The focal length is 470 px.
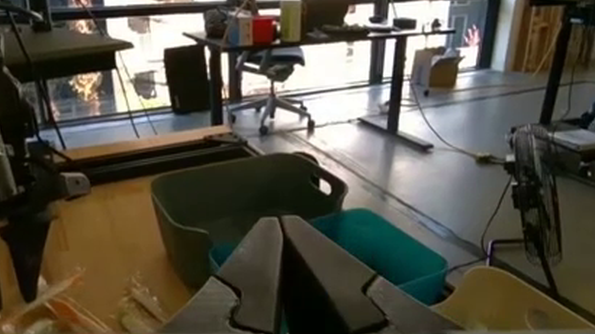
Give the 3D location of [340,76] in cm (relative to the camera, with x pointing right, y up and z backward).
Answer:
(37.0, 81.6, -428.1)

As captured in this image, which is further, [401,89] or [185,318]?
[401,89]

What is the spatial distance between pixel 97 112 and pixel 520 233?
2869 millimetres

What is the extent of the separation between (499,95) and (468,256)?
2855 millimetres

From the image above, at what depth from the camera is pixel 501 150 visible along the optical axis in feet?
10.43

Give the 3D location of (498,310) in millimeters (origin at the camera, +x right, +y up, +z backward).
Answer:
(153, -110, -387)

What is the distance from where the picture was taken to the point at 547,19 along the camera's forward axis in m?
4.92

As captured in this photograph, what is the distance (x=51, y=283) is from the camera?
467 mm

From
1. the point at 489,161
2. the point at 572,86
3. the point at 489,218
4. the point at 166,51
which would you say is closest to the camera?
the point at 489,218

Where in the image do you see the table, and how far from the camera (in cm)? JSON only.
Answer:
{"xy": [105, 247], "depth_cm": 53.7}

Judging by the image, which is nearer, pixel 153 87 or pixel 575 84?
pixel 153 87

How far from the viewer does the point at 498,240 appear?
218.8 centimetres

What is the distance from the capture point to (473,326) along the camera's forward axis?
15.33 inches

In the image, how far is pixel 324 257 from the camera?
8.3 cm

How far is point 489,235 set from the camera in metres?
2.23

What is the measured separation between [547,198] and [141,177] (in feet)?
5.39

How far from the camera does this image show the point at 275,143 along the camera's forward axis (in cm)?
326.6

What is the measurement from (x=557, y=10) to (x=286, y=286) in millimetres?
5572
